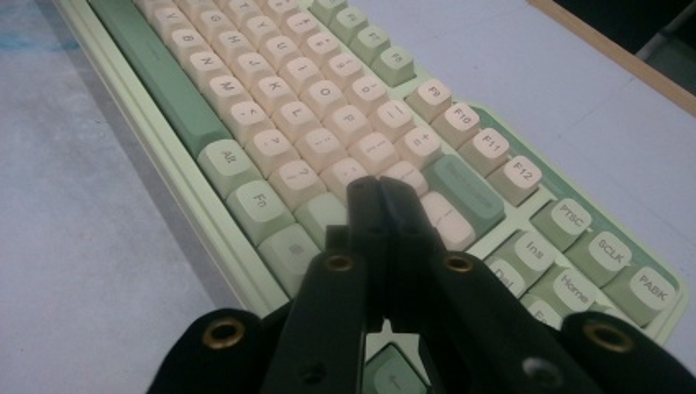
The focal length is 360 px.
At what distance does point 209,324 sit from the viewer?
61mm

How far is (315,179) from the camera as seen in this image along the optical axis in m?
0.142

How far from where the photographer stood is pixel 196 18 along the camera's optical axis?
18.4cm

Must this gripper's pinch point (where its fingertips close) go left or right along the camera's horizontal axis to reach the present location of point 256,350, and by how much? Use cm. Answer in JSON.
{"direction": "left", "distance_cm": 2.3}

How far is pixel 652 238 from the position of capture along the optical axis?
20.9 cm

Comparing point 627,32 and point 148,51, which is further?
point 627,32

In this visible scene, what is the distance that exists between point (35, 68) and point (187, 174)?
0.116 metres

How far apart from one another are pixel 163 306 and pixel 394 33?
239mm

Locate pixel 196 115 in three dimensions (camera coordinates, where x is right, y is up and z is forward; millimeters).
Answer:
(-63, 34, 148)

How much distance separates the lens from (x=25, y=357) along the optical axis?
115 millimetres

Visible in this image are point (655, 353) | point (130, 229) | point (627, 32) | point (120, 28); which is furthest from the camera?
point (627, 32)

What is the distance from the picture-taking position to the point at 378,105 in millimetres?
170

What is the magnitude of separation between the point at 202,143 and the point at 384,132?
0.078m

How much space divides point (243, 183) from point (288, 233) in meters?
0.028

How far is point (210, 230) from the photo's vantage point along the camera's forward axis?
5.18 inches

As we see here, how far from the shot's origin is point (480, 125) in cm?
17.2

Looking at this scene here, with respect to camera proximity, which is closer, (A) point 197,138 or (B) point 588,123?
(A) point 197,138

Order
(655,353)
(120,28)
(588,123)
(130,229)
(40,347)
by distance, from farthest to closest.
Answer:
(588,123)
(120,28)
(130,229)
(40,347)
(655,353)

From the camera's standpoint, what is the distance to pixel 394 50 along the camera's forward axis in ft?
0.616

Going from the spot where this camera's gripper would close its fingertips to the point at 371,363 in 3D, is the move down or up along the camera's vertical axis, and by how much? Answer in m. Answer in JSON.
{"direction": "down", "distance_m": 0.047}

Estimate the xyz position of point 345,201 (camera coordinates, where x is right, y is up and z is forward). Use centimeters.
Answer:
(-0.1, -0.2, 14.1)

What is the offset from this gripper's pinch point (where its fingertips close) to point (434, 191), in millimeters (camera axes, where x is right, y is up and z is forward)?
(28, 9, 41)

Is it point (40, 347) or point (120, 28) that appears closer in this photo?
point (40, 347)

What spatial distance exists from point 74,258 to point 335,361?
5.16 inches

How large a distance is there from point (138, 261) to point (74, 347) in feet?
0.110

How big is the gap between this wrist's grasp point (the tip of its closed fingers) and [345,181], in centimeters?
3.5

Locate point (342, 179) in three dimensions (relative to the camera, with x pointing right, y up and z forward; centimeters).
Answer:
(-0.2, 0.7, 14.4)
